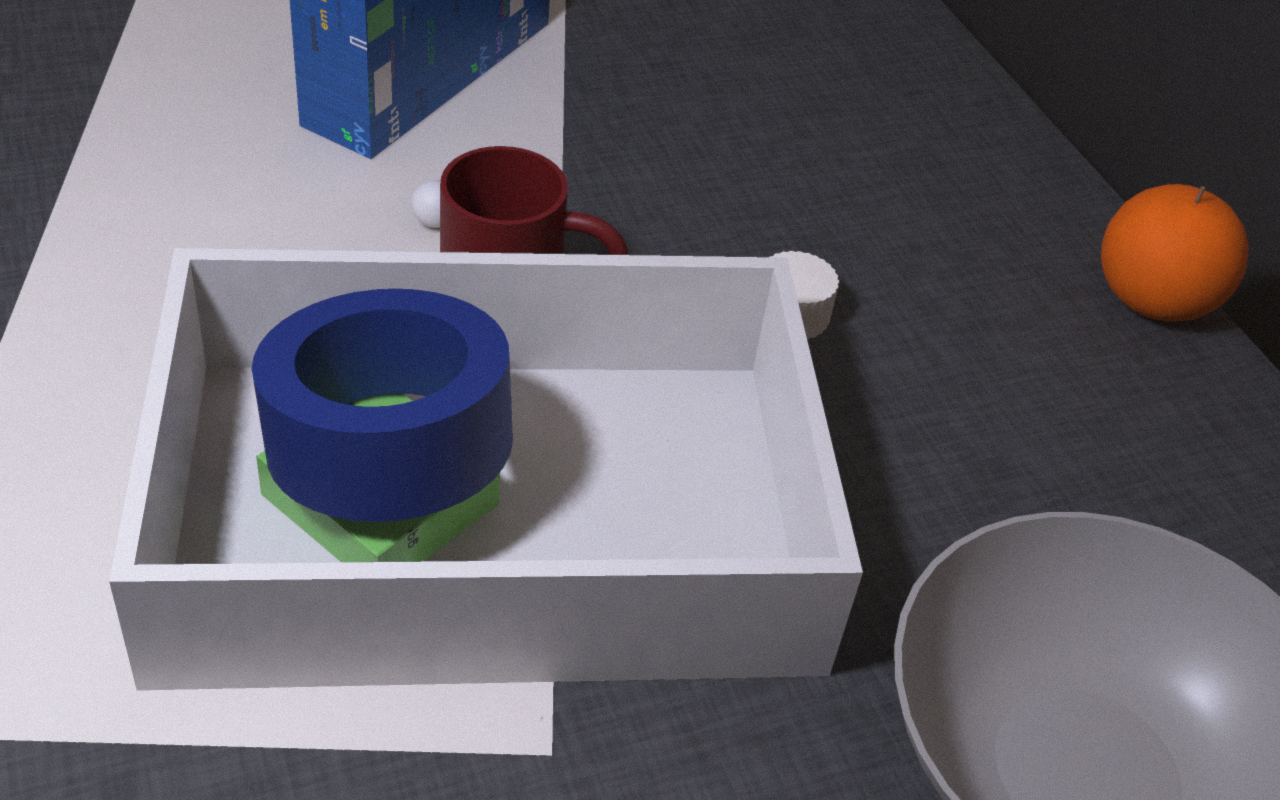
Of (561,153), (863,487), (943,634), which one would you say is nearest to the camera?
(943,634)

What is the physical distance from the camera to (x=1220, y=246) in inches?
32.34

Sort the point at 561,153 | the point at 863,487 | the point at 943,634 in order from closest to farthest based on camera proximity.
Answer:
the point at 943,634 → the point at 863,487 → the point at 561,153

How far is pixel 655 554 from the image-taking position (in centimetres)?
71.1

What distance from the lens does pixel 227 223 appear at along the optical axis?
85.4cm

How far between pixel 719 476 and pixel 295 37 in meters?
0.368

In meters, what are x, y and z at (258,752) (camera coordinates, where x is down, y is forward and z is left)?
(0.145, 0.622, 0.157)

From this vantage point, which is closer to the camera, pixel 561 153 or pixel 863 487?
pixel 863 487

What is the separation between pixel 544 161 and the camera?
0.791 meters

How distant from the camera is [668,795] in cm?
62.6

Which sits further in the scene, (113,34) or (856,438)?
(113,34)

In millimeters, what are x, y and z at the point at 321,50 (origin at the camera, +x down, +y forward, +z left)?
(-202, 872, 184)

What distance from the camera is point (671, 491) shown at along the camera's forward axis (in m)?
0.740

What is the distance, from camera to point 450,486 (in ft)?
2.136

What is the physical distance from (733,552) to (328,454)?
0.660ft

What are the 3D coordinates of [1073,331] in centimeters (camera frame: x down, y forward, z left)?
(-3.9, 85.8, -24.7)

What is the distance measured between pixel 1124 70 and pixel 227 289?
0.685 m

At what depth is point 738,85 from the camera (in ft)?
3.284

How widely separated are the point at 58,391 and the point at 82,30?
0.330m

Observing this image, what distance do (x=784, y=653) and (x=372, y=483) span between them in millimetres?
193

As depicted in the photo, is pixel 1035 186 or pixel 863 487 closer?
pixel 863 487

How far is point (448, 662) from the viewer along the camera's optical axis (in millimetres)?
643

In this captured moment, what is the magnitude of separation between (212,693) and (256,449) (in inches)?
5.42
